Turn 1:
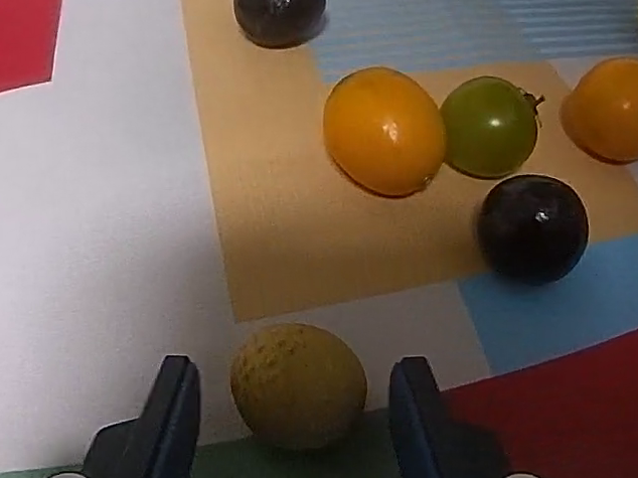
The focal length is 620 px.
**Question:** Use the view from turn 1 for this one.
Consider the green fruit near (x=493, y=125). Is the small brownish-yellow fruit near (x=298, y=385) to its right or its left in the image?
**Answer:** Left.

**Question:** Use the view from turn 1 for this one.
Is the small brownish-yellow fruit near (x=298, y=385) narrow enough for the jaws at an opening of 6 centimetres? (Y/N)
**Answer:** Y.

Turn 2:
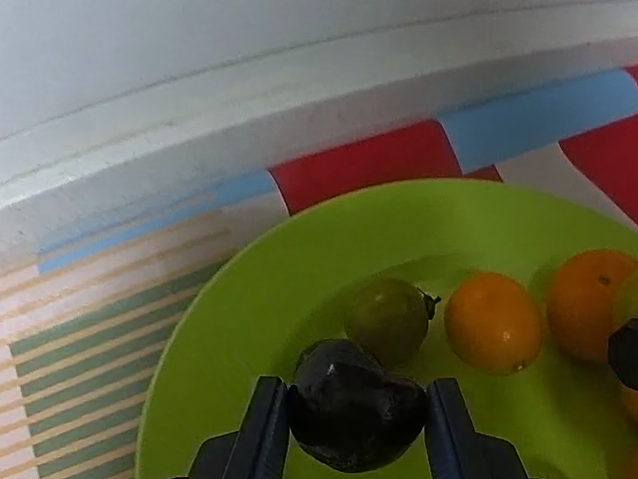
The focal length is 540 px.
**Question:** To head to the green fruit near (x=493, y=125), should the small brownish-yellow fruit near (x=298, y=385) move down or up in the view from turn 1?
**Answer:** Up.

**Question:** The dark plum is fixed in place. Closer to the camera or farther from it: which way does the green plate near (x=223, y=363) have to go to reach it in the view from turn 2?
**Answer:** Closer.

